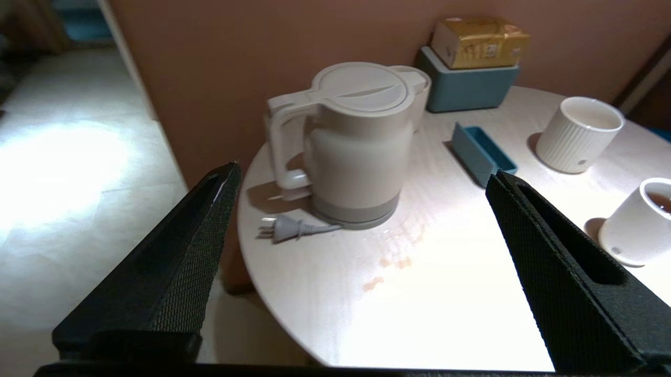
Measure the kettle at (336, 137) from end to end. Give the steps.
Actual span ≈ 21.4 cm
Endpoints: (315, 215), (358, 62)
Apparent span = √((358 - 315)² + (215 - 62)²) = 159 px
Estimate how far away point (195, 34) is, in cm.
58.6
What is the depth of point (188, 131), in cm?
71.9
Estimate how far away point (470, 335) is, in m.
0.395
